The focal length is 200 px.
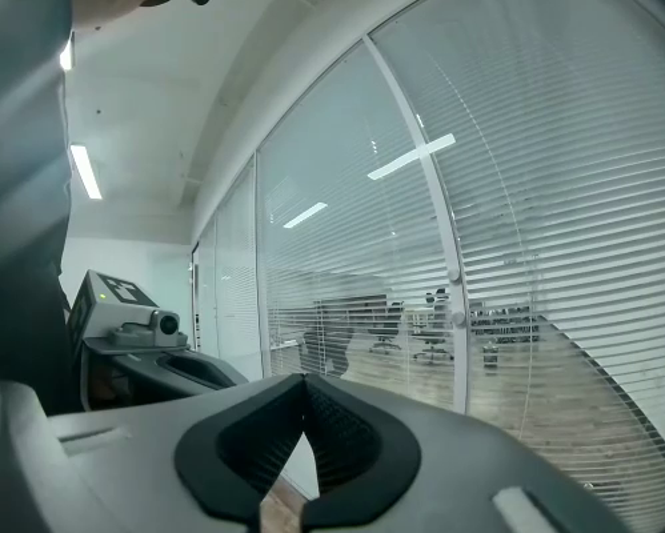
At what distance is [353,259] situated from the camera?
1.993ft

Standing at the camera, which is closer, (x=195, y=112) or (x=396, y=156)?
(x=396, y=156)

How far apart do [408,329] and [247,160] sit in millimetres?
1472

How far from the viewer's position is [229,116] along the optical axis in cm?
185.0

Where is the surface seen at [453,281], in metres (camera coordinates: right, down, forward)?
(0.268, 0.030, 0.416)

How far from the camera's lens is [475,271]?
15.31 inches

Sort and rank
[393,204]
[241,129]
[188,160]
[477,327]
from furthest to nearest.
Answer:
1. [188,160]
2. [241,129]
3. [393,204]
4. [477,327]

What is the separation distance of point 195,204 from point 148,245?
1029 mm

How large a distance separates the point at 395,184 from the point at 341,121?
1.259ft

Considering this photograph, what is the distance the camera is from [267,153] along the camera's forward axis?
3.575 feet

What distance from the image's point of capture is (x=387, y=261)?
0.534 m

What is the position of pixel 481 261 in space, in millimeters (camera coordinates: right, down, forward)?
(315, -15, 381)

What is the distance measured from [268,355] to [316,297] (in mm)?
445

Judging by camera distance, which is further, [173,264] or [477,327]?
[173,264]

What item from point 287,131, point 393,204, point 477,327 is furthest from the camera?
point 287,131

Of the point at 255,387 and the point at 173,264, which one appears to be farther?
the point at 173,264

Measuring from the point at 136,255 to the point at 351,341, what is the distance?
3599mm

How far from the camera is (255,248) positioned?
1055 millimetres

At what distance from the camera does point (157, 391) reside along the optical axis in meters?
0.080

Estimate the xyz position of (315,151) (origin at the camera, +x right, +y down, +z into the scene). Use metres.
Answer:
(-0.064, -0.480, 0.783)

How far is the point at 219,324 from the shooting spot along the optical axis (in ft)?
4.709

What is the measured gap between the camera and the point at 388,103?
1.829 feet

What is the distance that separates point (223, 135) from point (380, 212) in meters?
2.545
